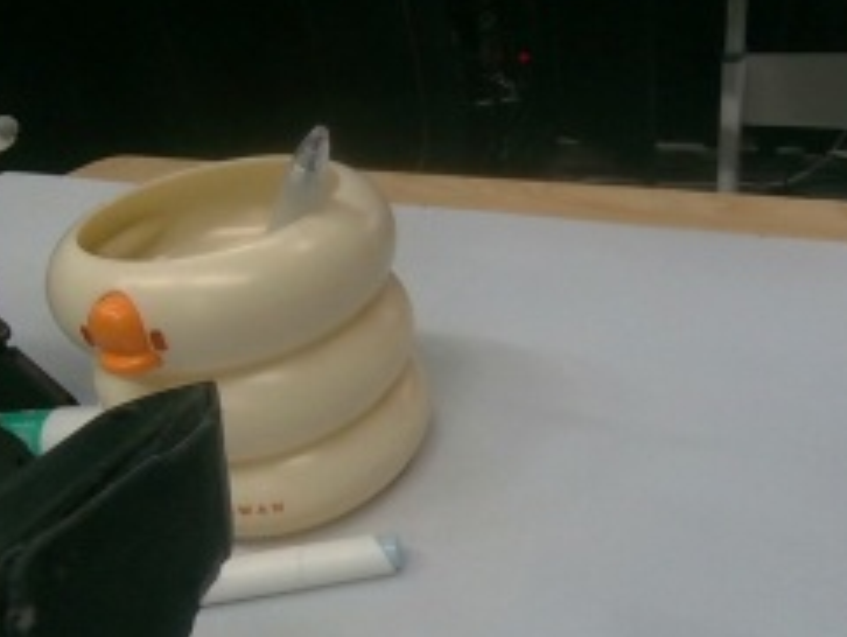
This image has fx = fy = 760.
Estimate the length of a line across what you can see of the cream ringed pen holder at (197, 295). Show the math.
Real size: about 12.8 cm
Edges: (198, 168), (290, 535)
Size in pixels = sqrt((290 - 198)^2 + (535 - 168)^2) = 378 px
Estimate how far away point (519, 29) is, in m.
1.85
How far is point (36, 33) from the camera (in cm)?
128.3
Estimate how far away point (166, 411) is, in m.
0.08
